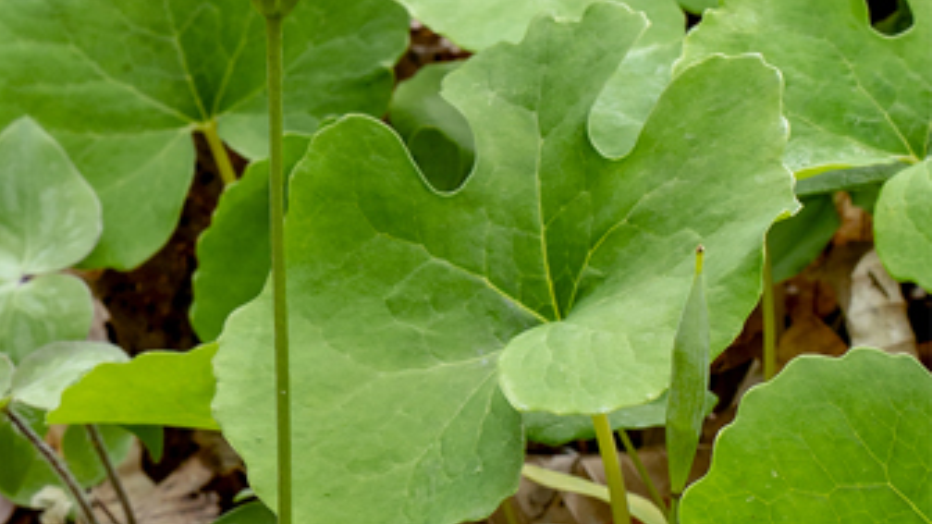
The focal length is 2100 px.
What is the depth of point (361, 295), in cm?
50.1
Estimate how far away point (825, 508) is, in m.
0.45
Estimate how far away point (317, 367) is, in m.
0.49
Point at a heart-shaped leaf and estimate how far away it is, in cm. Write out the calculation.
Location: (495, 286)
Edge pixels: (256, 492), (755, 59)
Apparent size = √((755 − 256)² + (492 − 59)²) = 661 px
Real size ≈ 15.5 cm
Depth = focal length × real size / apparent size = 2100 × 15.5 / 661 = 49.2 cm
